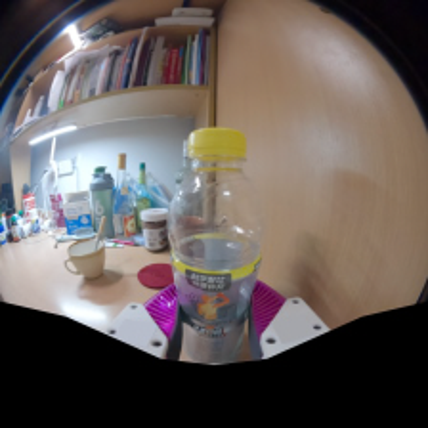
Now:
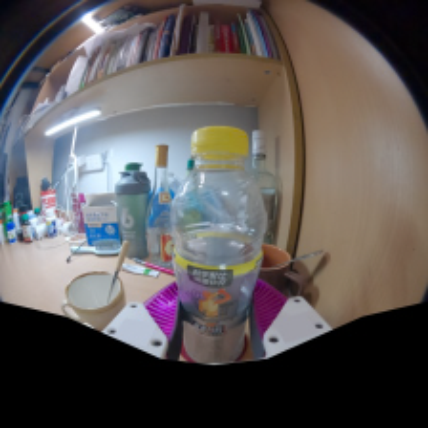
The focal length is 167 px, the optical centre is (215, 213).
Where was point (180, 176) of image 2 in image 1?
[134, 175]
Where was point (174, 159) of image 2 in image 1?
[130, 163]
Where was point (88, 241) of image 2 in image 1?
[68, 231]
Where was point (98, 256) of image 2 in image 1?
[78, 241]
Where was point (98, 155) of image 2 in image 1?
[68, 161]
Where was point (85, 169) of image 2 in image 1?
[57, 173]
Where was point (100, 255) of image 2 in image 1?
[79, 240]
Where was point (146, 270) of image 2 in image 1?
[114, 244]
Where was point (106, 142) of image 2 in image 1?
[75, 149]
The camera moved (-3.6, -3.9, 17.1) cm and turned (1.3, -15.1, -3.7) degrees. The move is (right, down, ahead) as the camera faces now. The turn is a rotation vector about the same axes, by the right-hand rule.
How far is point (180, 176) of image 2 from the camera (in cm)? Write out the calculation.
In image 1: (134, 175)
Lens distortion: too large to triangulate
Estimated depth ≈ 63.0 cm
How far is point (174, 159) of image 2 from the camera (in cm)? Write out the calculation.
In image 1: (130, 163)
Lens distortion: too large to triangulate
Estimated depth ≈ 62.2 cm
